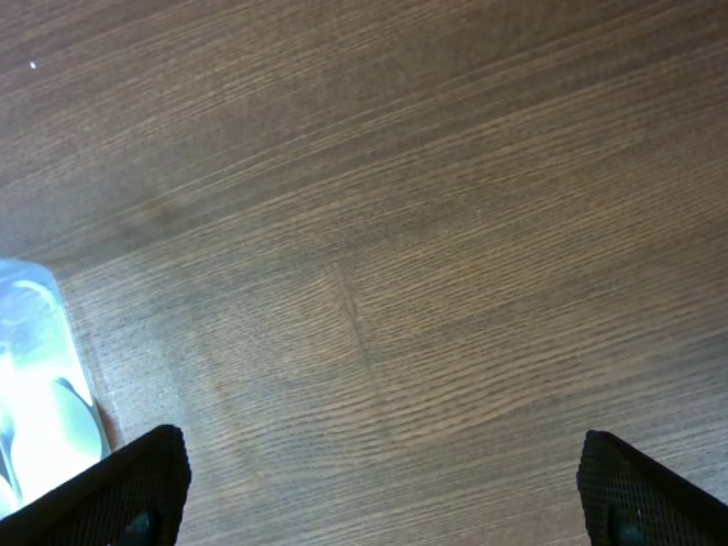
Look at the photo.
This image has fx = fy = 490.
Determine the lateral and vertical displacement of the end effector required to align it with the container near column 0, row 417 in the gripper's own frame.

217 mm left, 119 mm down

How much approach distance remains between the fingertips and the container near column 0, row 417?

Approximately 144 mm

